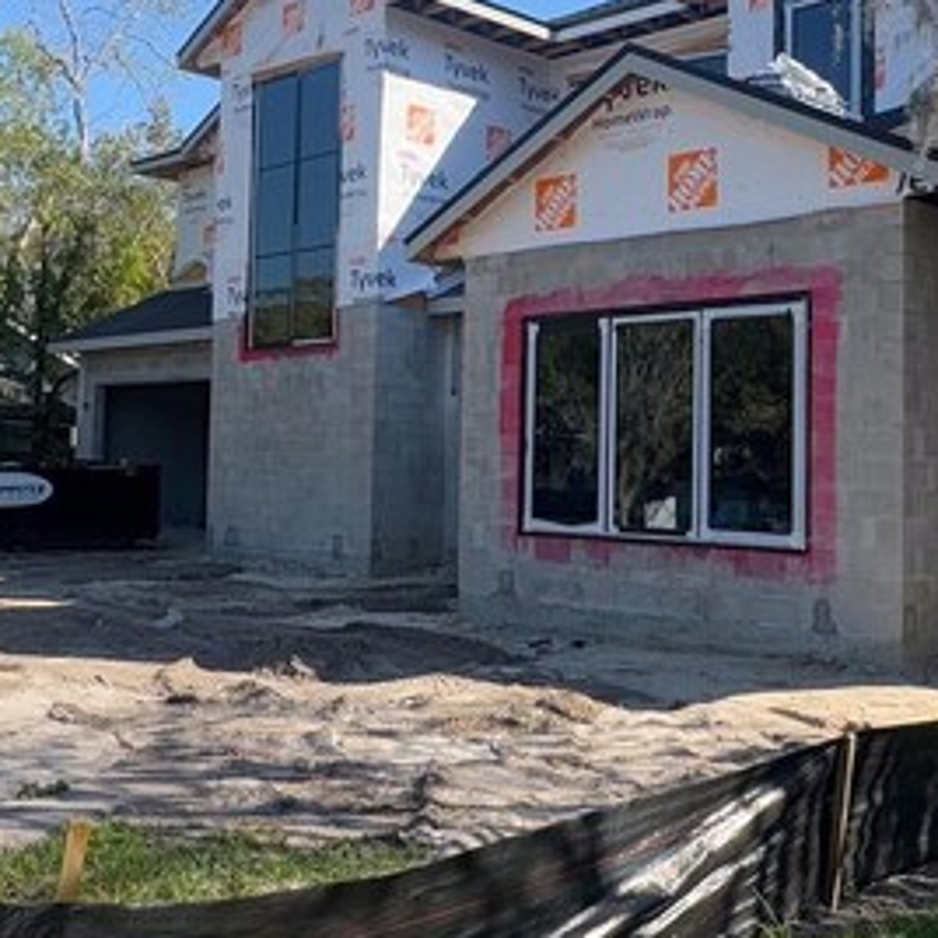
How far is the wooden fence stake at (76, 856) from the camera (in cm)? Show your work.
Endpoints: (81, 820), (67, 902)
Physical span: about 18.6 cm
Span in the image = sqrt((81 - 67)^2 + (902 - 820)^2) = 83 px
Focal length: about 1410 px
Depth = focal length * physical span / span in the image = 1410 * 18.6 / 83 = 316.0 cm
